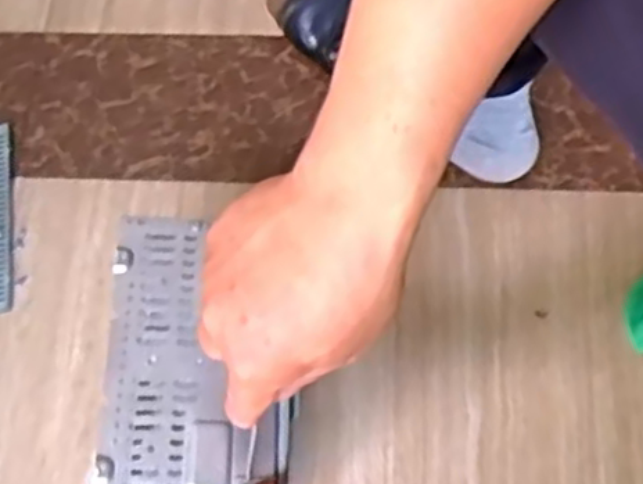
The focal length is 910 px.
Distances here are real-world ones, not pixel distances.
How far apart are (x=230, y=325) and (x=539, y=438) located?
1.212 feet

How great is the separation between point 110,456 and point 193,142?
0.377m

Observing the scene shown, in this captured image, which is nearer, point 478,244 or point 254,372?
point 254,372

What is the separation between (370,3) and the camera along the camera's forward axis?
13.44 inches

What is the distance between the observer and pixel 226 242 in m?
0.392

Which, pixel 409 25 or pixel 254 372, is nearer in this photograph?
pixel 409 25

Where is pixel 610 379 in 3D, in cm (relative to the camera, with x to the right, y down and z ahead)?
(22.0, 10.5, 69.1)

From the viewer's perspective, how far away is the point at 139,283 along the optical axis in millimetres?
517

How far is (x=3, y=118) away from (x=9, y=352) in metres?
0.225

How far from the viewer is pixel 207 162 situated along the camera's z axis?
786 millimetres

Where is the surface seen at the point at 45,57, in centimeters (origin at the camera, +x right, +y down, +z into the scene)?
(-25.4, -16.9, 83.8)

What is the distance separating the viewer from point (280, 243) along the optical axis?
377 mm

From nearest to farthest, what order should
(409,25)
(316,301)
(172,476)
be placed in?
(409,25) → (316,301) → (172,476)

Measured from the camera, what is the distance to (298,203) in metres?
0.374

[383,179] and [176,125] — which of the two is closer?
[383,179]

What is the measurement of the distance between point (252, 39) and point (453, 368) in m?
0.355

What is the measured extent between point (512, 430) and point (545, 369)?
55 millimetres

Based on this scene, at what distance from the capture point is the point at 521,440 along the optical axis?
2.201 feet

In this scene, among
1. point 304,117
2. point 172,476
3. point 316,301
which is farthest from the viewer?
point 304,117

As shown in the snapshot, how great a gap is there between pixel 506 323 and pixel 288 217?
0.379 metres

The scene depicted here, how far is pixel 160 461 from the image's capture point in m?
0.480

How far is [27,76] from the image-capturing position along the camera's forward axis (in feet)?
2.724

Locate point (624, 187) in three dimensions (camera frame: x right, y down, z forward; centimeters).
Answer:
(25.1, -4.5, 75.9)
